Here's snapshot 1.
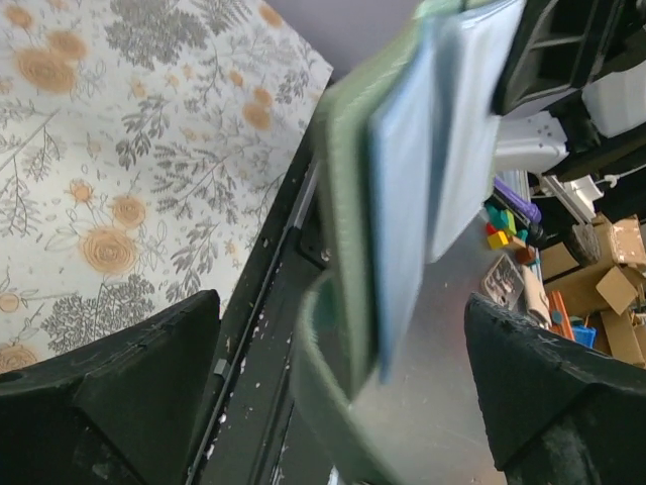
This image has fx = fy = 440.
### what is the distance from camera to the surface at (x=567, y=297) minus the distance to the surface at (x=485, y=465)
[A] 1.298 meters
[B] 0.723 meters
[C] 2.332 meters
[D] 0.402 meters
[C] 2.332 meters

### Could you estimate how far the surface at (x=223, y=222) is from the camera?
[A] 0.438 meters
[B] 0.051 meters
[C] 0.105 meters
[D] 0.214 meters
[A] 0.438 meters

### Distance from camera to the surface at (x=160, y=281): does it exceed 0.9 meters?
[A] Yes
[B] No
[B] No

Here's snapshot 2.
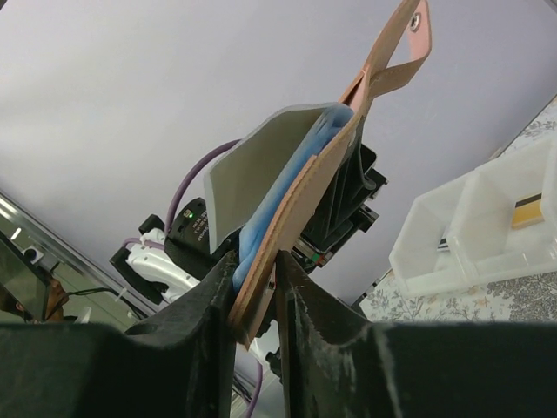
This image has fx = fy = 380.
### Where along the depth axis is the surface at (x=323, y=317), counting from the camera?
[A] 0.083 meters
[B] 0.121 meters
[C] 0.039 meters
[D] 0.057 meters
[A] 0.083 meters

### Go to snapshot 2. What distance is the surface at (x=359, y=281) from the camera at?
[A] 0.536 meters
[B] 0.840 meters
[B] 0.840 meters

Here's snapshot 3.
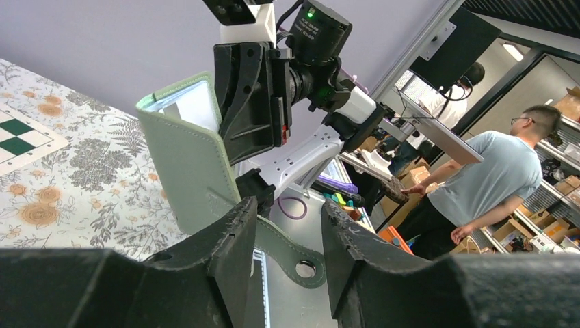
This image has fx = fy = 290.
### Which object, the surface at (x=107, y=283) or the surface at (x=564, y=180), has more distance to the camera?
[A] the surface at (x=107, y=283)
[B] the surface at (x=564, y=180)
[B] the surface at (x=564, y=180)

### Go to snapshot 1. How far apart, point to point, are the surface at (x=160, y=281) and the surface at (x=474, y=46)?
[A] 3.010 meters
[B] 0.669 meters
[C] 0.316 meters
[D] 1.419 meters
[C] 0.316 meters

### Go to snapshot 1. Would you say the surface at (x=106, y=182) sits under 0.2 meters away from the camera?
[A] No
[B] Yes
[A] No

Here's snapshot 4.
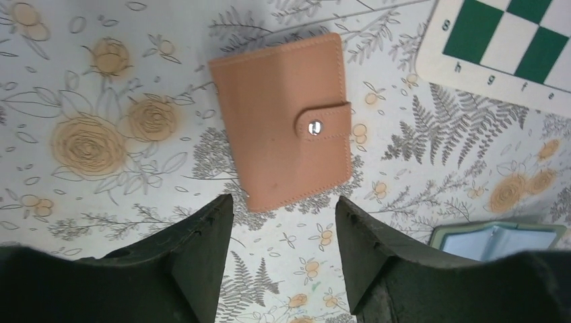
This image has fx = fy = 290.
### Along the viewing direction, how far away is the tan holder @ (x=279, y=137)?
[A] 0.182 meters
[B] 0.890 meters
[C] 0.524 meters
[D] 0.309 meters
[A] 0.182 meters

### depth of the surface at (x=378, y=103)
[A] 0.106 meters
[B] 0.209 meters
[B] 0.209 meters

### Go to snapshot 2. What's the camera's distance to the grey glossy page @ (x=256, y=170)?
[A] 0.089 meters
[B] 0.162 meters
[B] 0.162 meters

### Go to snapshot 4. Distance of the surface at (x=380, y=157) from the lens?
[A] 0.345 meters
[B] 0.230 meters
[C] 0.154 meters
[B] 0.230 meters

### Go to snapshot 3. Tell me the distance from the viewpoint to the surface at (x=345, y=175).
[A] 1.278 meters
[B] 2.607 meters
[A] 1.278 meters

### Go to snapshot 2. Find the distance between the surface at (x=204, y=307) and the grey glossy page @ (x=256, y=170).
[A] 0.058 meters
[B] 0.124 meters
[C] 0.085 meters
[C] 0.085 meters

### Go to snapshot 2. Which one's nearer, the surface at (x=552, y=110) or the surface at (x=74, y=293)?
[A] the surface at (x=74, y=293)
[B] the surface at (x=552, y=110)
[B] the surface at (x=552, y=110)

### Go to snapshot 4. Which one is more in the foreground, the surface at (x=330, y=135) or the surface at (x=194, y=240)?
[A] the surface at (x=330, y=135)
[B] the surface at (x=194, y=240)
[B] the surface at (x=194, y=240)

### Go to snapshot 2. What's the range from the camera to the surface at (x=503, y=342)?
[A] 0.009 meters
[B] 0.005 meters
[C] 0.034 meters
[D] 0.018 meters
[C] 0.034 meters

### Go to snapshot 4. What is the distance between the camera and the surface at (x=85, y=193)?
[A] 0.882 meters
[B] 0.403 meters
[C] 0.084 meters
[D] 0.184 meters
[D] 0.184 meters

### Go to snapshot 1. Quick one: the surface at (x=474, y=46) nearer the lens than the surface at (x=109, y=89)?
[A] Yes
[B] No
[A] Yes

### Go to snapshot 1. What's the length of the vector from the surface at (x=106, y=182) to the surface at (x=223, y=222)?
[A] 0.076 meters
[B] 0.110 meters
[B] 0.110 meters

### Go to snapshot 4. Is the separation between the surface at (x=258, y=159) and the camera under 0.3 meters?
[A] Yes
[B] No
[A] Yes

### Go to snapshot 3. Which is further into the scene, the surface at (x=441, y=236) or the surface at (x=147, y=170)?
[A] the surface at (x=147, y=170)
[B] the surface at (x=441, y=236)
[B] the surface at (x=441, y=236)

